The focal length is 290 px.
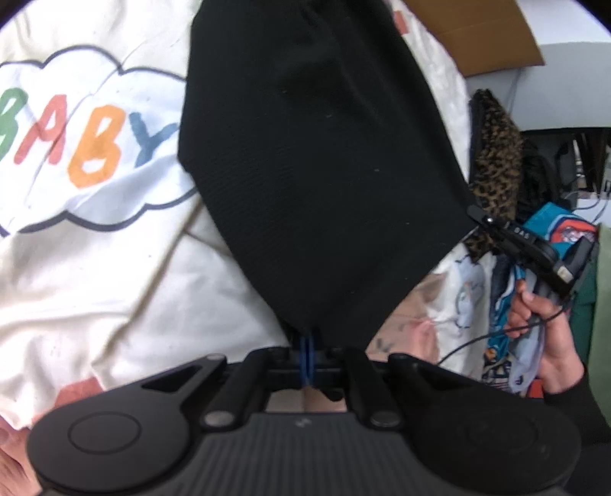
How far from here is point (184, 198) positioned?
139mm

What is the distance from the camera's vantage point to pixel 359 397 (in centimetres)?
7.0

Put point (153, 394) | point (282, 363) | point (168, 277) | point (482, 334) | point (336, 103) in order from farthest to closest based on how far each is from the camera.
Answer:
point (482, 334), point (336, 103), point (168, 277), point (282, 363), point (153, 394)

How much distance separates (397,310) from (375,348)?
4.7 centimetres

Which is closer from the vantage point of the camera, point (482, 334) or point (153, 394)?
point (153, 394)

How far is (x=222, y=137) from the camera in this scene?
0.465 feet

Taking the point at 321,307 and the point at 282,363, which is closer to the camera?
the point at 282,363

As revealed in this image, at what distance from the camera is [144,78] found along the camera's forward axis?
0.381 feet

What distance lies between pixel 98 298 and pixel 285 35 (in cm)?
21.2

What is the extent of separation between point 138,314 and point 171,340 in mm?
23

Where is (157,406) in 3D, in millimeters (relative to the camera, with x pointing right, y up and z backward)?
(-38, -36, -61)

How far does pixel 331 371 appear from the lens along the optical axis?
0.100 m

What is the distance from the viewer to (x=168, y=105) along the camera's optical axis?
0.127 m

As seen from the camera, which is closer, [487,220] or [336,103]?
[336,103]

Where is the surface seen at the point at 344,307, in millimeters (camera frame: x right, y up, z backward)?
(29, -25, -195)

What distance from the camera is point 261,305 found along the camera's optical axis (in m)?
0.172

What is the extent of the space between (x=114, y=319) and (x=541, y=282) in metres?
0.423

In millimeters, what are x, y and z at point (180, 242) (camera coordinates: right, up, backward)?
(-65, 15, -140)

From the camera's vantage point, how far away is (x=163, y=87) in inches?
4.89

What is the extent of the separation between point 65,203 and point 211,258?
3.43 inches

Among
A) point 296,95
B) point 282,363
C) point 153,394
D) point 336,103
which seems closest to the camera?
point 153,394

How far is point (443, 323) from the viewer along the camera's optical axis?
0.351m

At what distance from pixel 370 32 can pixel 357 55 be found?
61mm
